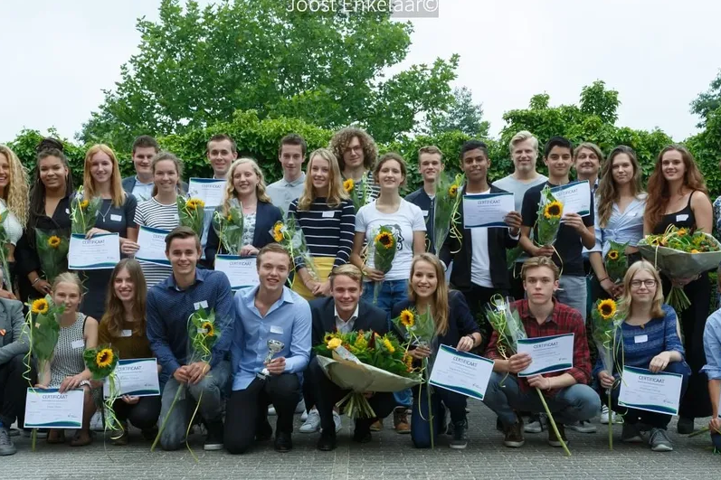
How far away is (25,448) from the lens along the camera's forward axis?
5677mm

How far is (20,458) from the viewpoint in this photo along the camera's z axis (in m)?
5.33

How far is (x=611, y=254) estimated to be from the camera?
252 inches

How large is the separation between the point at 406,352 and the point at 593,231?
83.1 inches

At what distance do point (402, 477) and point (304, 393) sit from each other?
1.36m

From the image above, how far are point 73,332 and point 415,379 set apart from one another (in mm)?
2473

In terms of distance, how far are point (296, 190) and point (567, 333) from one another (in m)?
2.84

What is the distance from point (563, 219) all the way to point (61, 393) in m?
3.85

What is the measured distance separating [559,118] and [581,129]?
10.4ft

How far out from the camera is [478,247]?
21.9ft

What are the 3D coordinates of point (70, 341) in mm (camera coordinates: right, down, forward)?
(-2065, 720, 5882)

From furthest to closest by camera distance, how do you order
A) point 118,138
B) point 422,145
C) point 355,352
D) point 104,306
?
point 118,138 → point 422,145 → point 104,306 → point 355,352

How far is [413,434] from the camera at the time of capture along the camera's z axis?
5642 millimetres

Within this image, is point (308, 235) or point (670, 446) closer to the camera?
point (670, 446)

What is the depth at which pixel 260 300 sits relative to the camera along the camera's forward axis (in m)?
5.82

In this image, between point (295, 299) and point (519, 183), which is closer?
point (295, 299)

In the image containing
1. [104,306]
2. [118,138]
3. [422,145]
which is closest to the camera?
[104,306]

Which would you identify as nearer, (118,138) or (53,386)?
(53,386)

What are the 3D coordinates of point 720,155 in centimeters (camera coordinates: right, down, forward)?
(414, -98, 949)

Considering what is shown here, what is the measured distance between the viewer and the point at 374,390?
5.53m

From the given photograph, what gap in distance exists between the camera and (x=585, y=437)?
602cm

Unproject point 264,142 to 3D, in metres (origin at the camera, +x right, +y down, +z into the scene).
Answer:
(-1.21, -1.23, 10.39)

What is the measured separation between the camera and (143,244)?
642 cm
